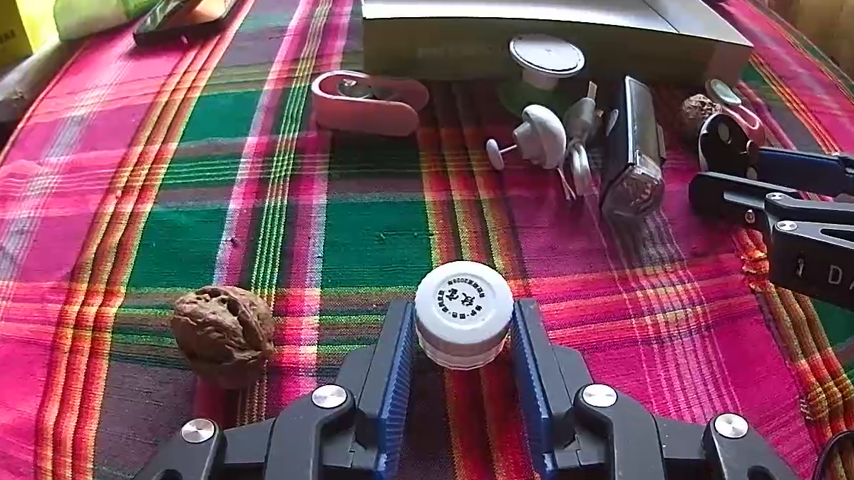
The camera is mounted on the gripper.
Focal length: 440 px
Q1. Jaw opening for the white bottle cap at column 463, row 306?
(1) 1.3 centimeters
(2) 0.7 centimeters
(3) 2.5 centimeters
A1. 3

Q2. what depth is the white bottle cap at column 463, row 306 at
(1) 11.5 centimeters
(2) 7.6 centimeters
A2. 1

